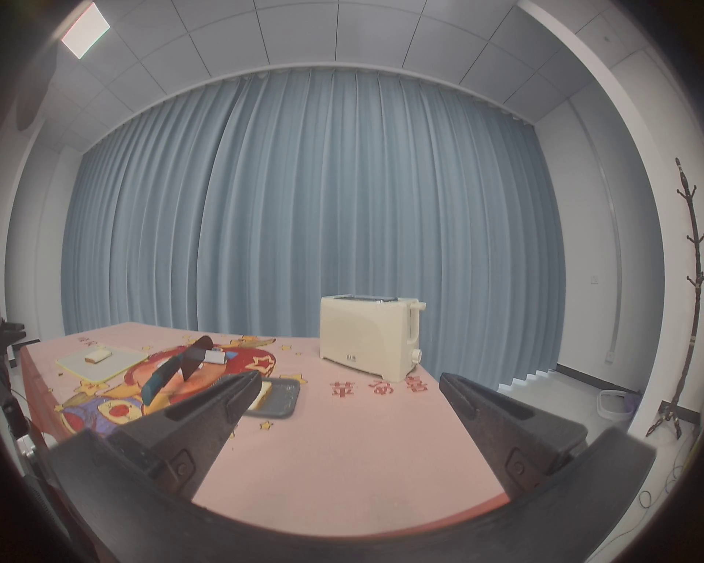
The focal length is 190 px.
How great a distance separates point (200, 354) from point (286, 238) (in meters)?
0.876

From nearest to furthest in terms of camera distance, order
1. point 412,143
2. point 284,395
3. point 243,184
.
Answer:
point 284,395, point 243,184, point 412,143

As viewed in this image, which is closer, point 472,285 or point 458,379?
point 458,379

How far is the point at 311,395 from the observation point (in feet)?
0.998

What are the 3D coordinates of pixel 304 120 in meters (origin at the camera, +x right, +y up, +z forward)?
(-0.340, 1.191, 1.132)

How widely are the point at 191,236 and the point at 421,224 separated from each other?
1.554 meters

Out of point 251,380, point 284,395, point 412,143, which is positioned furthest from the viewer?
point 412,143

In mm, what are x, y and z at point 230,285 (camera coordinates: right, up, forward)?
(-761, -25, 1087)

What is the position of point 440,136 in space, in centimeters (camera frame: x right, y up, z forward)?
(72.3, 117.2, 121.9)

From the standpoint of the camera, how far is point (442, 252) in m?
1.200

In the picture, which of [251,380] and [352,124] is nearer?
[251,380]

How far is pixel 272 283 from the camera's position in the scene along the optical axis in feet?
3.691

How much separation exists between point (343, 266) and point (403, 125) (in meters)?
1.194

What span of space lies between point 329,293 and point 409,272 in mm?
519

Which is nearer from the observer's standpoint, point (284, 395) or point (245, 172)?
point (284, 395)

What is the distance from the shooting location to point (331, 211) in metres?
1.144

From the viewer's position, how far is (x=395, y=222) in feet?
3.898

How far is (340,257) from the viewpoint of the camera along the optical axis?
1162 mm

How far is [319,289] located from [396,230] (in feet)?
1.998

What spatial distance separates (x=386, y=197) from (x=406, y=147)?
0.457 metres

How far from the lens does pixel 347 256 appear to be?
45.46 inches

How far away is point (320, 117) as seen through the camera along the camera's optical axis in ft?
3.788

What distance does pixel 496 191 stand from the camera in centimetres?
123.8
